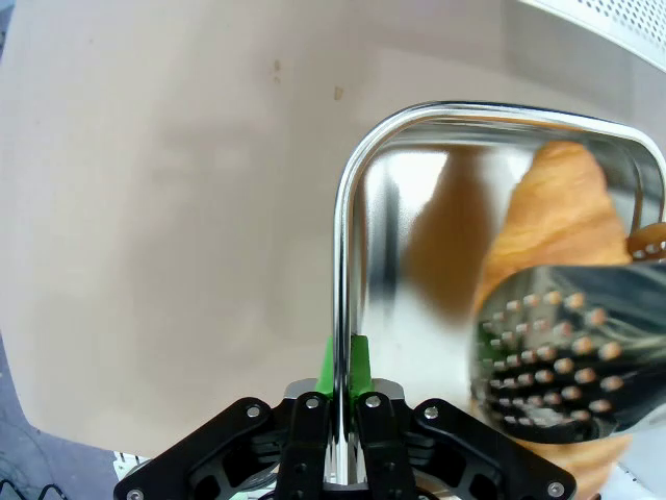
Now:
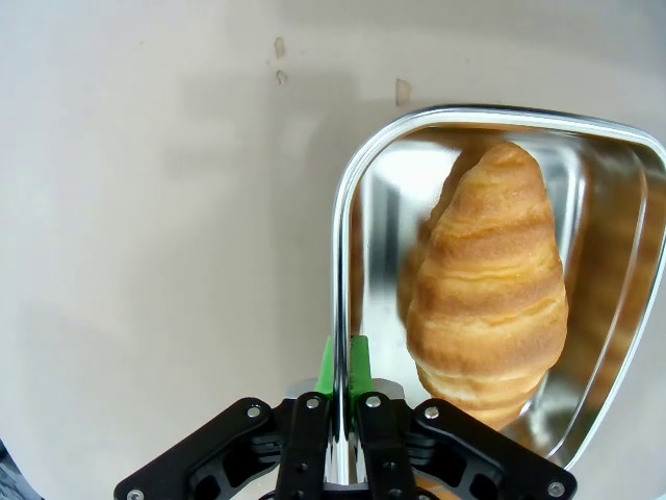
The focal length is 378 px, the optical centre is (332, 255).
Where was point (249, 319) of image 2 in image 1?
[242, 211]
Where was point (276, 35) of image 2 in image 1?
[274, 59]
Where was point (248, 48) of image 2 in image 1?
[256, 65]
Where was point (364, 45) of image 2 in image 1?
[315, 68]
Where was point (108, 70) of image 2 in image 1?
[175, 66]
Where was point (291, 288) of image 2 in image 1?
[268, 192]
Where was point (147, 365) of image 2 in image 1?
[169, 247]
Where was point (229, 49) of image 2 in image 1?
[246, 64]
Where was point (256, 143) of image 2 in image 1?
[256, 113]
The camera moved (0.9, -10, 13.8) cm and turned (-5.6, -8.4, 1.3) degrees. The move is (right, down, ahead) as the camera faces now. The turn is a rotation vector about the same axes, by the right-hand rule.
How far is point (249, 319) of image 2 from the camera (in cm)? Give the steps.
Same point in image 1: (242, 211)
Lens distortion: small
With the camera's turn undone = (242, 211) rotated by (5.6, 8.4, -1.3) degrees = (297, 176)
Disparity in y = 176 - 319 = -143 px
Pixels from centre = 176 - 255 = -79 px
Depth = (focal length × move down - pixels from centre × move ahead) / disparity = (378 × (-10) - (-79) × 13.8) / (-143) = (-3780 - (-1090.2)) / (-143) = -2689.8 / (-143) = 18.8 cm
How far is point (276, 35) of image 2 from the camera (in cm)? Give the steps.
Same point in image 1: (274, 59)
Lens distortion: too large to triangulate
Estimated depth ≈ 14.5 cm
